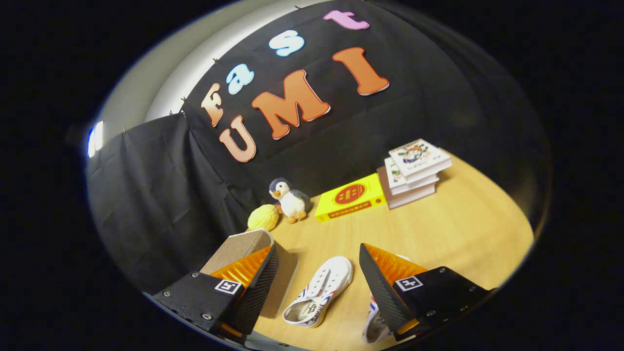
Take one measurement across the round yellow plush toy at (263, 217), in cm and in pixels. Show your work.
Real size ≈ 15.2 cm
Edges: (248, 217), (280, 217)
Size in pixels = 280 - 248 = 32 px
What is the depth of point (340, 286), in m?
0.254
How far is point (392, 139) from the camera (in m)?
0.658
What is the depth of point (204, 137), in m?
1.005
